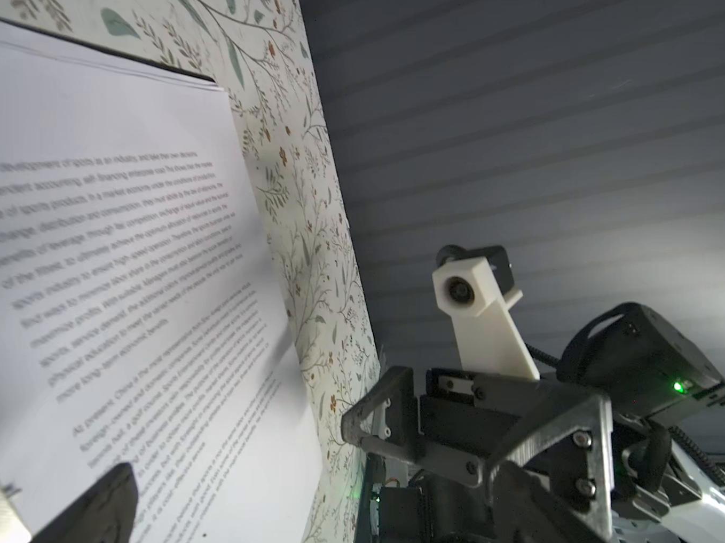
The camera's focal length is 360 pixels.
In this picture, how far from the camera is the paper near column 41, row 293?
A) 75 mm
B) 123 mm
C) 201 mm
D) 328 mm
B)
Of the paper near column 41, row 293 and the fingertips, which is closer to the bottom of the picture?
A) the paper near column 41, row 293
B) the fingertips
B)
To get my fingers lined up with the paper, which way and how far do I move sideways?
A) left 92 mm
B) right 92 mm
A)
